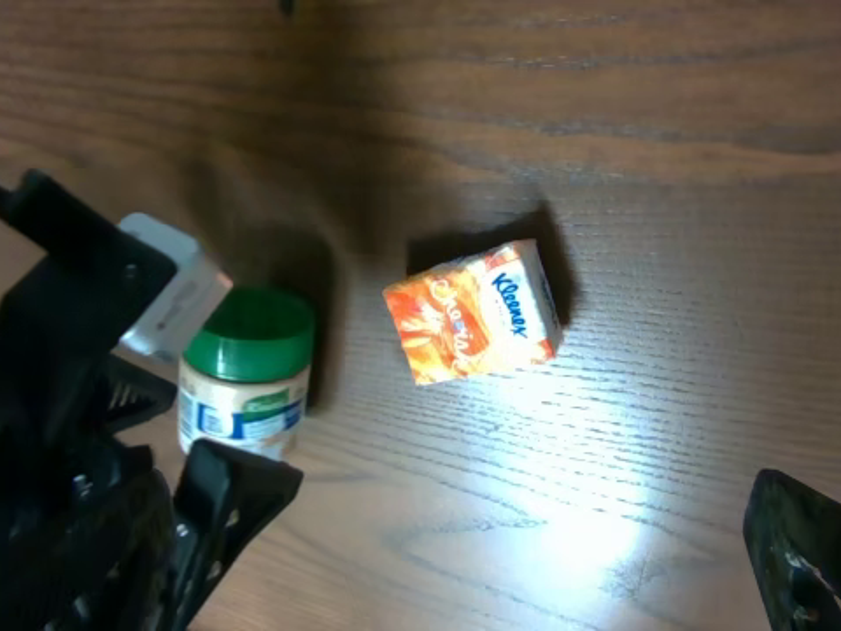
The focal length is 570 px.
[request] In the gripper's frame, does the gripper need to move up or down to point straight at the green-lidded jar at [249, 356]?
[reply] down
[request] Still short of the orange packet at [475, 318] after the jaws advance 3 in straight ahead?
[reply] yes
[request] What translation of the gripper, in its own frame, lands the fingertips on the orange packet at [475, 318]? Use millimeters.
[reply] 9 mm right, 35 mm down and 155 mm forward
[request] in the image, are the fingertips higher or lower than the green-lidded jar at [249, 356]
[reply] lower
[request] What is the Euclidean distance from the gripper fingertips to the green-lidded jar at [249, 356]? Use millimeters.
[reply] about 211 mm
